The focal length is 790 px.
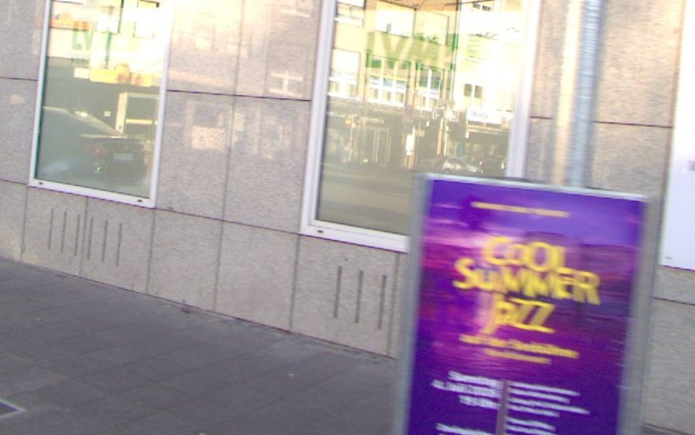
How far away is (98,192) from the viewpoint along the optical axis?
629 cm

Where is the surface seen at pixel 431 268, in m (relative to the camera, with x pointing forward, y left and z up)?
(4.87, -0.50, -0.30)

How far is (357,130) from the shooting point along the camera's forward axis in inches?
211

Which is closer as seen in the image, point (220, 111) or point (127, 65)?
point (220, 111)

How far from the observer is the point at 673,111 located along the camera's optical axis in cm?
417

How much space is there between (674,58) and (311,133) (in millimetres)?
2251

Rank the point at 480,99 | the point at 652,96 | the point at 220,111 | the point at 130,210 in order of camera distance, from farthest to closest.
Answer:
the point at 130,210
the point at 220,111
the point at 480,99
the point at 652,96

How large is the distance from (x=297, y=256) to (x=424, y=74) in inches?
57.1

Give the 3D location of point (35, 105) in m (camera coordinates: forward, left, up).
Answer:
(6.63, 2.67, 0.92)

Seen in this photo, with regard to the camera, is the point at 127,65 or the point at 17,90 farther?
the point at 17,90

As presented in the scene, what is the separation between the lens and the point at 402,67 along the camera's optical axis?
16.3 feet

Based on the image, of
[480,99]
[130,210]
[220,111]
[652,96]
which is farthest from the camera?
[130,210]

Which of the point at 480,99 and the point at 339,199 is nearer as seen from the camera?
the point at 480,99

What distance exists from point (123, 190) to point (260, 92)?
5.29 ft

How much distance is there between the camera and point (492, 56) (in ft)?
15.2

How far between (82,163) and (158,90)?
1.37 metres

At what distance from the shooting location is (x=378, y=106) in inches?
202

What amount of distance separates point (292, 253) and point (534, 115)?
1841 millimetres

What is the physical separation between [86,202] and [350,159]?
229 cm

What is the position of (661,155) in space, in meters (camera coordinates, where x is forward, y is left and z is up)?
(4.17, -1.64, 0.32)

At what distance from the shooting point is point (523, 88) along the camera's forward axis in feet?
15.0

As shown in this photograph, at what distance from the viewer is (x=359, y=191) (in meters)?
5.32

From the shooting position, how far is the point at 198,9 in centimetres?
570
